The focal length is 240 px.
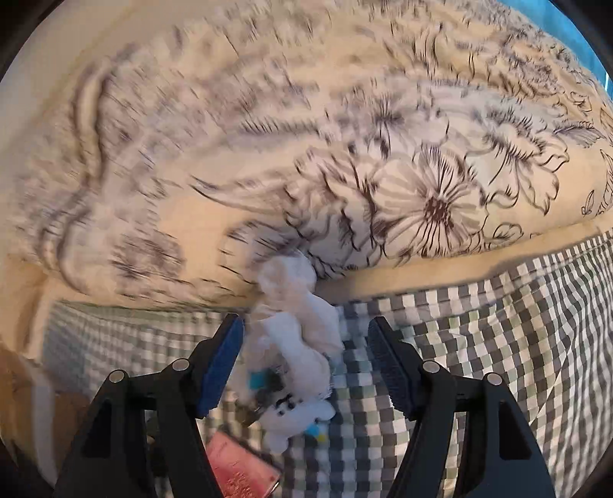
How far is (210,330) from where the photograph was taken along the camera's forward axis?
7.79 inches

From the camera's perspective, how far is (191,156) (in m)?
0.201

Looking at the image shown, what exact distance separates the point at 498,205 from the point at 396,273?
99mm

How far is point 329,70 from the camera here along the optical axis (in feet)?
0.681

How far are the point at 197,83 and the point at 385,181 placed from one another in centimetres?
34.9

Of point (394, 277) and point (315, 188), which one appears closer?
point (315, 188)

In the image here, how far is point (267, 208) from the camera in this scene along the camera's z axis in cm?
15.4

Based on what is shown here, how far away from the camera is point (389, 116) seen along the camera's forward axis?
15.1cm

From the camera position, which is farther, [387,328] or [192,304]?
[192,304]

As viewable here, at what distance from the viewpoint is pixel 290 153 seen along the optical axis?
15.5cm

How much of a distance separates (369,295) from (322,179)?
93 millimetres

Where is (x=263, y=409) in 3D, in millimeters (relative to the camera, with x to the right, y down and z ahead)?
(-25, 90, 117)

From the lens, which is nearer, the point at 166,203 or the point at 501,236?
the point at 501,236

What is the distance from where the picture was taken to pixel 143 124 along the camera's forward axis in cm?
29.6

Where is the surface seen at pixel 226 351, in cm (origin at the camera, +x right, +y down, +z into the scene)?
(-3.4, 3.9, 8.9)

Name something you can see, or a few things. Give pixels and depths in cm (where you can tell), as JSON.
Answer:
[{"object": "white plush toy", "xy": [295, 356], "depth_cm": 12.1}, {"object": "pink card", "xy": [241, 475]}]

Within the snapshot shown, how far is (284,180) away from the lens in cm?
15.1

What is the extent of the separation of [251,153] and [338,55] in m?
0.188
